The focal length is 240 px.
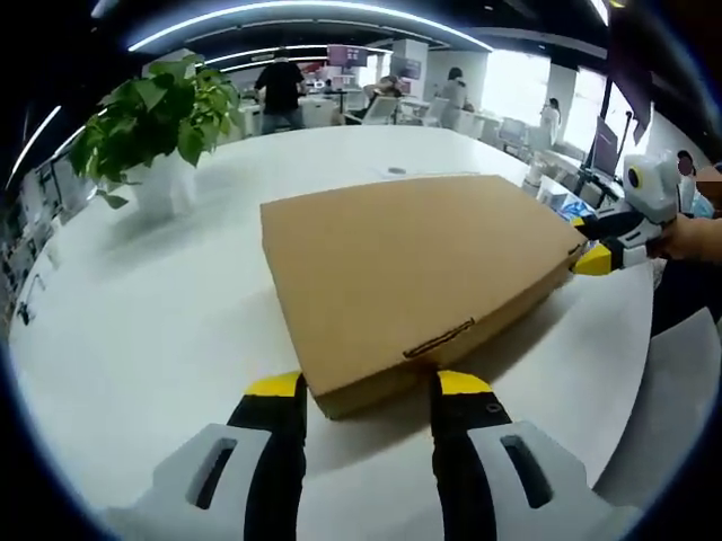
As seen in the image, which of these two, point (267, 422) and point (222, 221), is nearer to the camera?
point (267, 422)

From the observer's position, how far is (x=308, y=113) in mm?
2345

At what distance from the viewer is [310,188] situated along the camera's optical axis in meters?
0.395

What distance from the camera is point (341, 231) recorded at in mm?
149

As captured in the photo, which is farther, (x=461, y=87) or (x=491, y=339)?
(x=461, y=87)

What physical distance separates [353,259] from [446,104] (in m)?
3.503

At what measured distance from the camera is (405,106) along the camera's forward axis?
3.172m

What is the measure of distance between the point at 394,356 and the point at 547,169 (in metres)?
2.745

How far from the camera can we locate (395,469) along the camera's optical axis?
0.387 ft

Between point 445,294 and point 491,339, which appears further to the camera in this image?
point 491,339

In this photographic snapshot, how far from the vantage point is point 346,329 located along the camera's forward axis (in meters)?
0.100

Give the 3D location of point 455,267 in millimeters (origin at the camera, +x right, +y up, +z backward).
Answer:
(49, 1, -131)

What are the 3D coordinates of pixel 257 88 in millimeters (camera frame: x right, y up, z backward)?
(-1207, 1942, -1804)

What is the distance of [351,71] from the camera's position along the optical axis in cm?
247.2

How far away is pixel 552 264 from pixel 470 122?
4.520 meters

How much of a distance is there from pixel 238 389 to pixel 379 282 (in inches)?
5.61

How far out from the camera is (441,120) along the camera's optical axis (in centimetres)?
282.7

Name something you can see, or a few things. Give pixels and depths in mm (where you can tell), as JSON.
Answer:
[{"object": "potted green plant", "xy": [158, 124]}, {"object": "closed flat cardboard shoe box", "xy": [406, 271], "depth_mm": 126}, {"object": "round white table", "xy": [147, 327]}]
